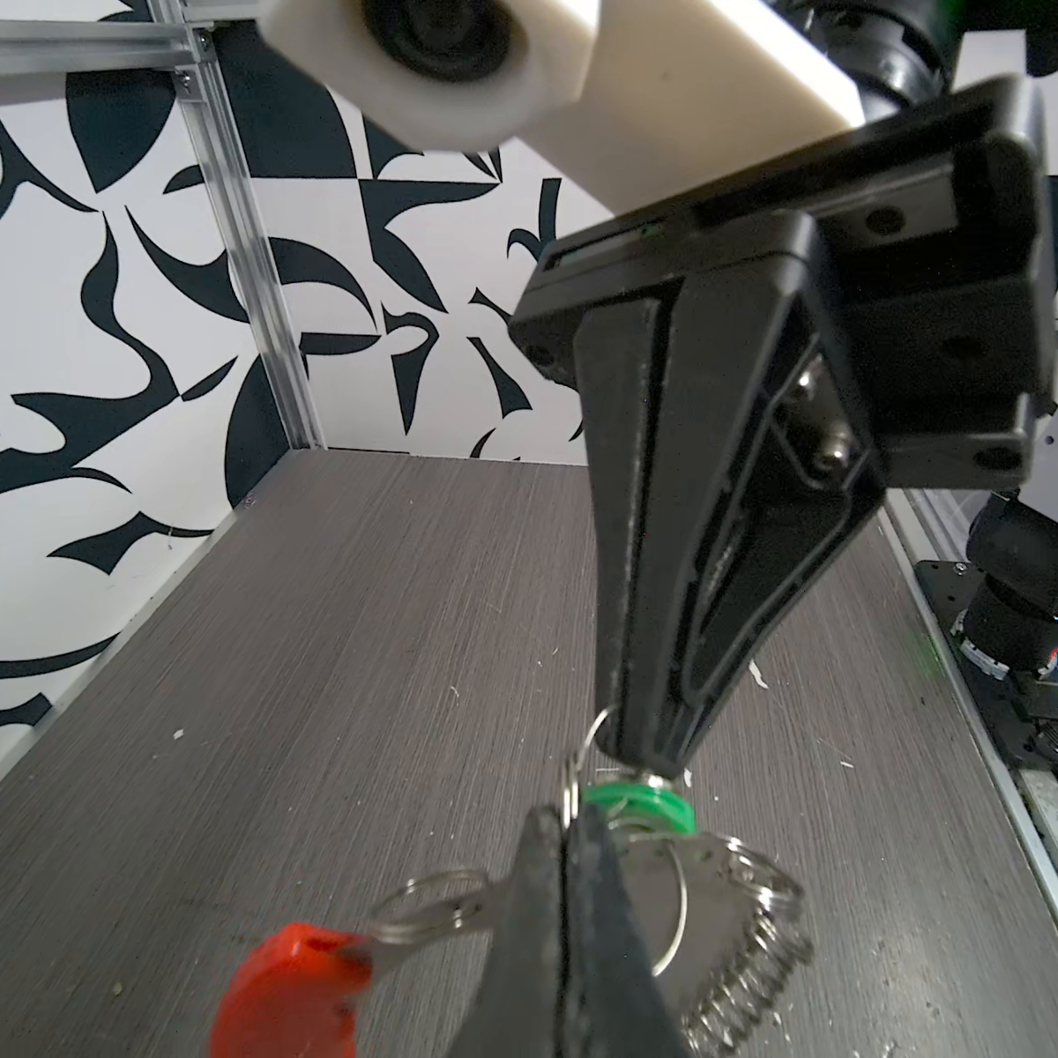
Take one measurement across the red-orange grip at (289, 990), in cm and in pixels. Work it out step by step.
Physical size ≈ 2.3 cm
Edge pixels: (228, 990), (361, 990)
Size in pixels = 361 - 228 = 133 px
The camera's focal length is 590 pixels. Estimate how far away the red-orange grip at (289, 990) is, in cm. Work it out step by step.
Distance = focal length × physical size / size in pixels = 590 × 2.3 / 133 = 10.2 cm
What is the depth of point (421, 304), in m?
0.725
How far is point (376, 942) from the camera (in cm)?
10.3
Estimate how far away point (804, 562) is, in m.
0.119
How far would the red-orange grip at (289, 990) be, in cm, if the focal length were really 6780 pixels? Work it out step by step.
Distance = focal length × physical size / size in pixels = 6780 × 2.3 / 133 = 117.2 cm
